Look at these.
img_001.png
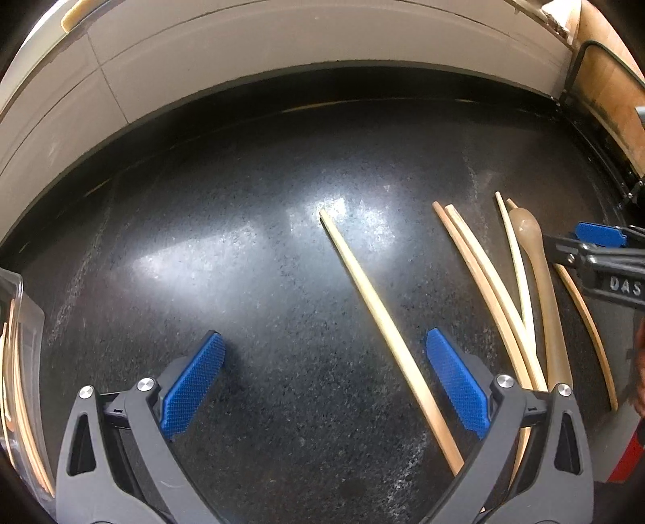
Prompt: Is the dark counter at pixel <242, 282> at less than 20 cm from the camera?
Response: yes

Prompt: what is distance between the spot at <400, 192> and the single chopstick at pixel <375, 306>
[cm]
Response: about 7.9 cm

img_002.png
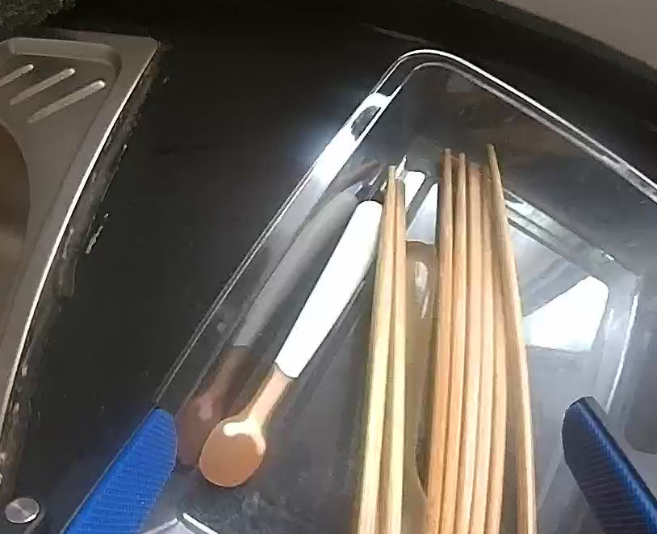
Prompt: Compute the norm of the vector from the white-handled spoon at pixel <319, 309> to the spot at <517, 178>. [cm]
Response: about 14.0 cm

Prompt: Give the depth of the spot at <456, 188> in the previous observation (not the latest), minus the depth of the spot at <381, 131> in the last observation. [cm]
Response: -7.6 cm

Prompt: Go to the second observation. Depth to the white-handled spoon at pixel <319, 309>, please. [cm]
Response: about 21.3 cm

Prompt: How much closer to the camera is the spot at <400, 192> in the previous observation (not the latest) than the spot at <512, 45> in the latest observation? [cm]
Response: 14.7 cm

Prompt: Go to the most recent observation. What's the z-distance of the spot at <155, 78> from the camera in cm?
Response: about 26.5 cm

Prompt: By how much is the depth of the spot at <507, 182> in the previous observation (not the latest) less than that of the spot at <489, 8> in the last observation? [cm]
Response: 12.6 cm

